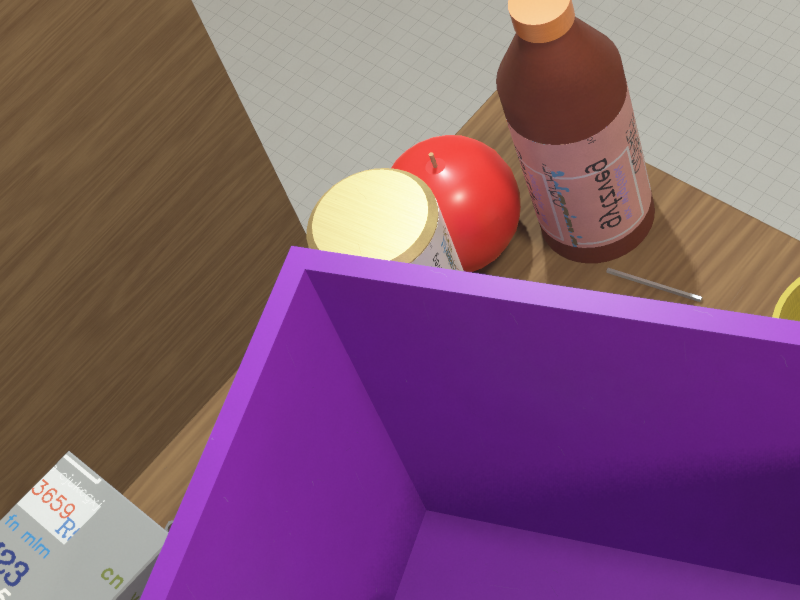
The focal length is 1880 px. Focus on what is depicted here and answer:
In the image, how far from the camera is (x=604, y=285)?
100.3cm

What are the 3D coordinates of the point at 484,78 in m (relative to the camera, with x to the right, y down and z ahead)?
(0.099, -0.259, 2.203)

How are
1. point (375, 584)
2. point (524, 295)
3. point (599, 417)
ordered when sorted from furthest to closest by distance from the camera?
point (375, 584) → point (599, 417) → point (524, 295)

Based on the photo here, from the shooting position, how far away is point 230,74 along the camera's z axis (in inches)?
90.86

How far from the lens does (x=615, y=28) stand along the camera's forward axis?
219.7cm

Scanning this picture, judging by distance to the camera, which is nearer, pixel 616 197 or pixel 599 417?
pixel 599 417

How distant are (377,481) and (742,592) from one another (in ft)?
0.588

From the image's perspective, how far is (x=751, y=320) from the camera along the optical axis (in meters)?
0.711

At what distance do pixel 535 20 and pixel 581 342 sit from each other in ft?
0.649

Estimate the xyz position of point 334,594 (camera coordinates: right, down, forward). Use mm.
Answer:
(-30, 134, 856)

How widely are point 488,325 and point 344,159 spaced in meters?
1.436

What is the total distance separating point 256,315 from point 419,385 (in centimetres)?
78.1

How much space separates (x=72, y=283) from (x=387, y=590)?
1.868ft

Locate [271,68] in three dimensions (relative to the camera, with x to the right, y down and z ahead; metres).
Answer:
(-0.157, -0.282, 2.296)

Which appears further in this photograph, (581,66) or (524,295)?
(581,66)

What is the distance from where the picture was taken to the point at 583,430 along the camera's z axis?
2.682ft

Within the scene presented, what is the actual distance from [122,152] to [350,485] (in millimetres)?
593

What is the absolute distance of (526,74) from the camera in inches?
35.79

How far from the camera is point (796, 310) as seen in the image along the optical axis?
0.862 metres

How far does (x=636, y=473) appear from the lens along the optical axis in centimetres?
83.6

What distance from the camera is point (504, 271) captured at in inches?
40.32

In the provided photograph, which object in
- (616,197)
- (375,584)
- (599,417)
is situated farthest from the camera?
(616,197)

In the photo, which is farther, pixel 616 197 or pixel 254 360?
pixel 616 197
